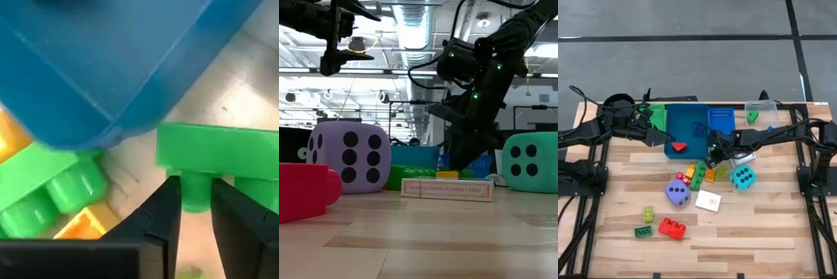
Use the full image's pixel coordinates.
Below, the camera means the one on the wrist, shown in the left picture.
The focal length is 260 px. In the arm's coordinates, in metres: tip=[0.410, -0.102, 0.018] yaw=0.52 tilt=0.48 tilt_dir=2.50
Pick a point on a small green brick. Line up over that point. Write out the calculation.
Small green brick: pixel (239, 153)
Where the gripper would land: (196, 187)
Error right in the picture ≈ 0.017 m
Error up in the picture ≈ 0.014 m
Picture right, in the arm's axes = (cos(yaw), sin(yaw)) = (cos(0.52), sin(0.52)) = (0.868, 0.497)
Picture up, in the arm's axes = (-sin(yaw), cos(yaw)) = (-0.497, 0.868)
Move = error right * picture right + error up * picture up = 0.017 * (0.868, 0.497) + 0.014 * (-0.497, 0.868) = (0.008, 0.021) m
Target = tip + move = (0.410, -0.102) + (0.008, 0.021) = (0.418, -0.081) m
Length of the move = sqrt(0.008^2 + 0.021^2) = 0.022 m
Lined up before moving (within 0.02 m)? 0.022 >= 0.02, so no
